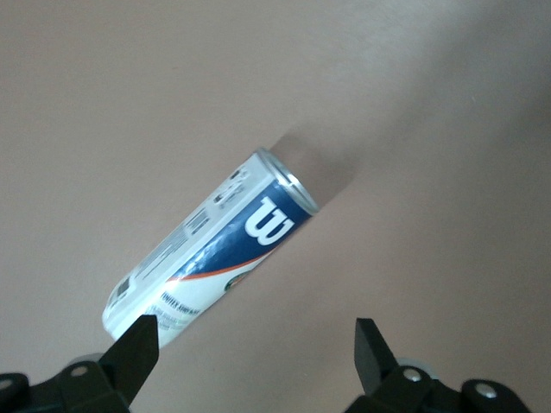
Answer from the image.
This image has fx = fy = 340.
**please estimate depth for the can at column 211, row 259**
about 266 mm

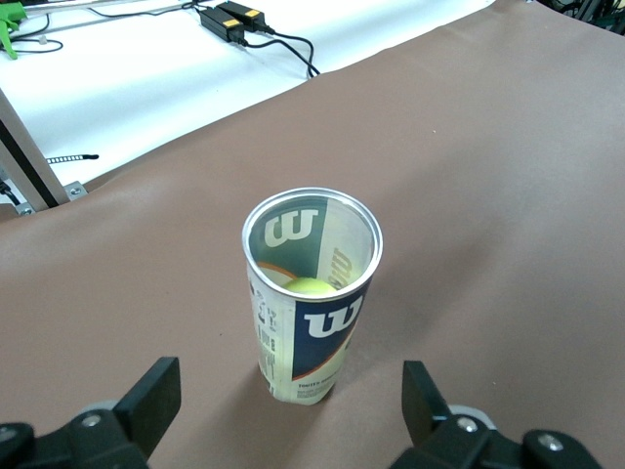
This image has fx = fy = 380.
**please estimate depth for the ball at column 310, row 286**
about 263 mm

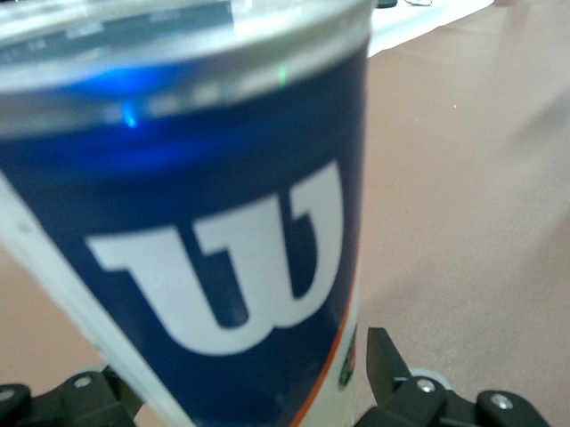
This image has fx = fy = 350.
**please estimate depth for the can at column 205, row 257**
about 113 mm

